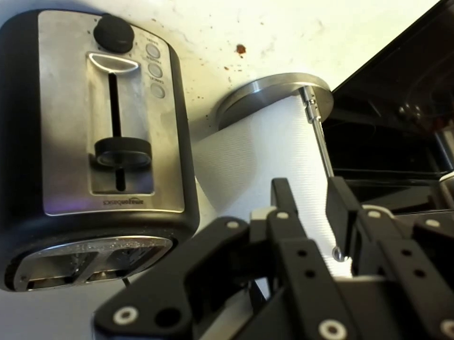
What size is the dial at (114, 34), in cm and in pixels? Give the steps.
True size ≈ 2.7 cm
Endpoints: (109, 51), (120, 18)
Size in the image = √((120 - 109)² + (51 - 18)²) = 35 px
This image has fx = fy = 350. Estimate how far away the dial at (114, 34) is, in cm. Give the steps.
Depth = focal length · true size / size in the image = 350 · 2.7 / 35 = 27.0 cm
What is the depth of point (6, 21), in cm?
26.5
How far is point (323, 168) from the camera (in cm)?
39.9
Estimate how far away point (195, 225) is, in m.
0.274
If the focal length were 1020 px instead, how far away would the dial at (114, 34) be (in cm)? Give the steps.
Depth = focal length · true size / size in the image = 1020 · 2.7 / 35 = 78.7 cm
